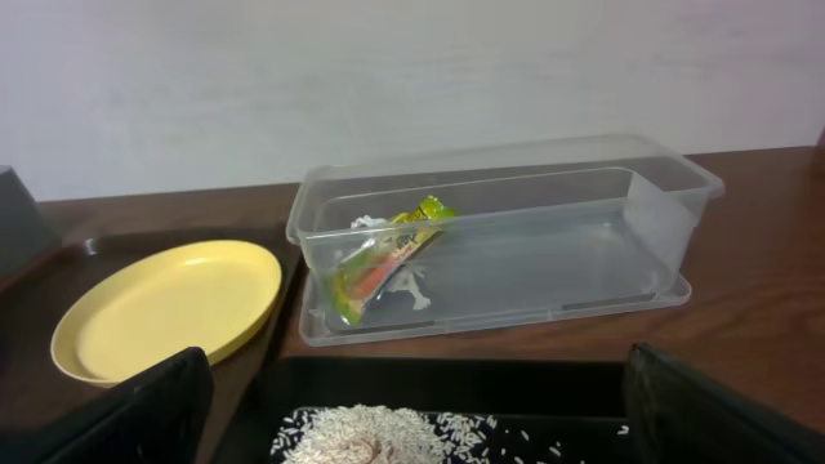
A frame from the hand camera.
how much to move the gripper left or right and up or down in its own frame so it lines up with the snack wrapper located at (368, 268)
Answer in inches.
Move the gripper 1.3 in left and 3.8 in down.
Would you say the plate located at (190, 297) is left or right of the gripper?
I'd say left.
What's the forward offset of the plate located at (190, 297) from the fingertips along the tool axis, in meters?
Roughly 0.263 m ahead of the tips.
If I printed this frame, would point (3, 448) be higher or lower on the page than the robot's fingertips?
In the frame, point (3, 448) appears lower than the robot's fingertips.
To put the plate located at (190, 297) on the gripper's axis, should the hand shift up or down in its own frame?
For pointing at the plate located at (190, 297), the required vertical shift in the gripper frame is down.
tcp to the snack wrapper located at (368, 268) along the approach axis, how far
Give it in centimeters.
Around 21.9 cm to go.
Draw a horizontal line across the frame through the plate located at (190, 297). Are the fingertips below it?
Yes.
